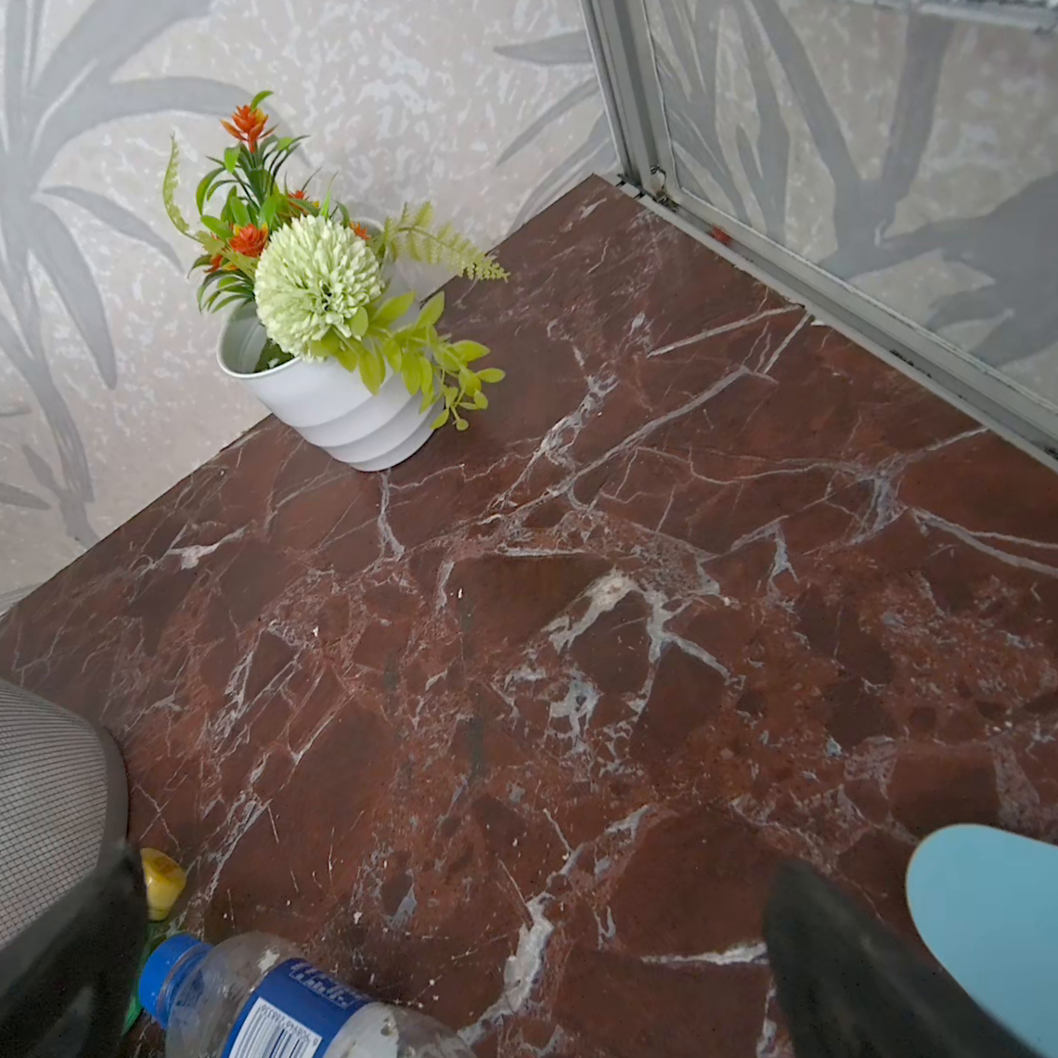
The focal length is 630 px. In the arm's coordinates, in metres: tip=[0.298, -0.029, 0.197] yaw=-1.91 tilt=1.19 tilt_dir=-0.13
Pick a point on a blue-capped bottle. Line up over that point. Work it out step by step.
Blue-capped bottle: pixel (301, 1030)
Where the gripper would land: (681, 987)
Error right in the image ≈ -0.126 m
Error up in the image ≈ -0.010 m
Image right, in the arm's axes = (cos(yaw), sin(yaw)) = (cos(-1.91), sin(-1.91)) = (-0.333, -0.943)
Image up, in the arm's axes = (-sin(yaw), cos(yaw)) = (0.943, -0.333)
Move = error right · image right + error up · image up = -0.126 · (-0.333, -0.943) + (-0.010) · (0.943, -0.333) = (0.033, 0.122) m
Goal = tip + move = (0.298, -0.029) + (0.033, 0.122) = (0.331, 0.093) m
Length of the move = √(0.033² + 0.122²) = 0.126 m
Lined up to begin with (within 0.02 m)? 0.126 ≥ 0.02, so no
